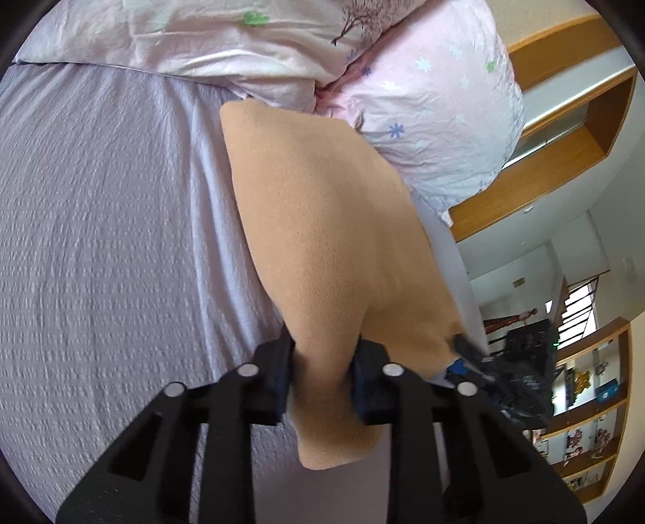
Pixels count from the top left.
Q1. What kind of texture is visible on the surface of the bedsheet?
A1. The bedsheet has a fine, crinkled texture.

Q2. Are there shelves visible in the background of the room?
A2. Yes, there are.

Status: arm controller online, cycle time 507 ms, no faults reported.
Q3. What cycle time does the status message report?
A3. The status message reports a cycle time of 507 ms.

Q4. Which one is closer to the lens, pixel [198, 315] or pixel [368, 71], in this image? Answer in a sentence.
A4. Pixel [198, 315] is nearer.

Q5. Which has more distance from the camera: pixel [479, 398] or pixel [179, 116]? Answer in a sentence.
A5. My answer is pixel [179, 116].

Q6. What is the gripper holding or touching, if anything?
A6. A tan piece of fabric

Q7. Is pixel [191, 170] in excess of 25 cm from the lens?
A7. No.

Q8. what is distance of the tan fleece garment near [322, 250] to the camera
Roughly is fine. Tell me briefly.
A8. 11 cm from the camera.

